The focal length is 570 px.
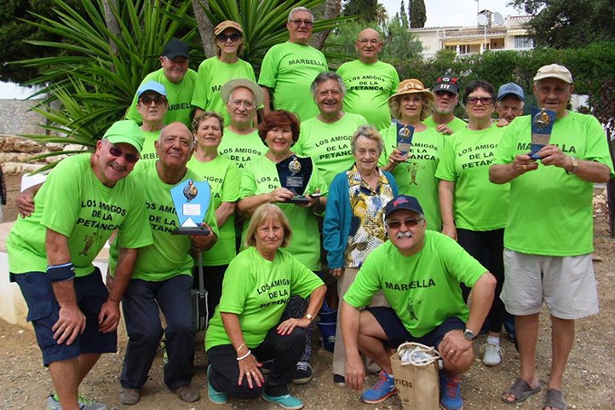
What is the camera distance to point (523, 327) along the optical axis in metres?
3.73

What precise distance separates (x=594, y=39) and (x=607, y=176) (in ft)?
78.1

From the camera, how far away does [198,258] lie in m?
3.95

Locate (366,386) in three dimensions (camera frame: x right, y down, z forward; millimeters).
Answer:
(415, 1272, 4004)

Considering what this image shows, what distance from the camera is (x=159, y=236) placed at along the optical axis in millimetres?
3828

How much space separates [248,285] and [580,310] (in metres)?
2.06

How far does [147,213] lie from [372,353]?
1724 mm

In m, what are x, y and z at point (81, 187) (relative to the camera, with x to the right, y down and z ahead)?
(-1.29, -0.10, 3.25)

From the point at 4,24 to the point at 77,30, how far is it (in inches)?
485

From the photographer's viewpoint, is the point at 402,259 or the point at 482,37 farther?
the point at 482,37

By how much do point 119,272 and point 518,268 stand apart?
2.54 metres

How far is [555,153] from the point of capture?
322 centimetres

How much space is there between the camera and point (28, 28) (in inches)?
664

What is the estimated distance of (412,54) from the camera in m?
32.5

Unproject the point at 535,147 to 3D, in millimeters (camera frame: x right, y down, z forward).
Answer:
(1326, -337, 3322)

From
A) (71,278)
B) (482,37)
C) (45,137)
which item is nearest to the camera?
(71,278)

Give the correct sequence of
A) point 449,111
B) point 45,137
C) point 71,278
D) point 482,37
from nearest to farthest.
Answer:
1. point 71,278
2. point 449,111
3. point 45,137
4. point 482,37

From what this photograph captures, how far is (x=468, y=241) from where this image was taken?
170 inches

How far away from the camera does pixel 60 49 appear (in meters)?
15.7

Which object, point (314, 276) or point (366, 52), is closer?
point (314, 276)

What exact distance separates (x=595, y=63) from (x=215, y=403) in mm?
16747

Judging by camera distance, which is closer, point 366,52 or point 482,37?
point 366,52

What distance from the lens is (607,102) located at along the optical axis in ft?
29.3
